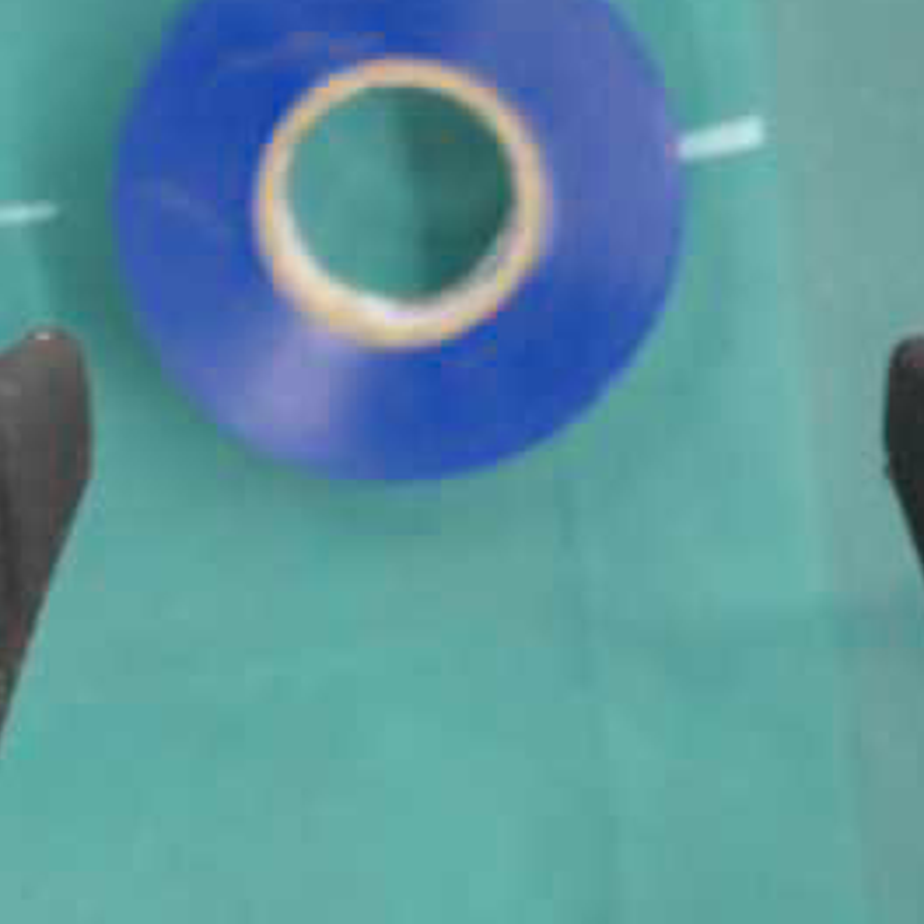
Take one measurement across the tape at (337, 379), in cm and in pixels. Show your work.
True size ≈ 7.5 cm
Edge pixels: (113, 197), (680, 197)
Size in the image = 680 - 113 = 567 px
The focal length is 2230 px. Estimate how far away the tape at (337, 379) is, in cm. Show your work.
Distance from the camera = focal length * true size / size in the image = 2230 * 7.5 / 567 = 29.5 cm
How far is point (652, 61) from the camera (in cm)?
31.4
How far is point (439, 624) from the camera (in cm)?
32.5
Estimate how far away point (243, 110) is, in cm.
29.3
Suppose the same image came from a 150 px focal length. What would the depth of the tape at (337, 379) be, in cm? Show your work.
Distance from the camera = focal length * true size / size in the image = 150 * 7.5 / 567 = 2.0 cm
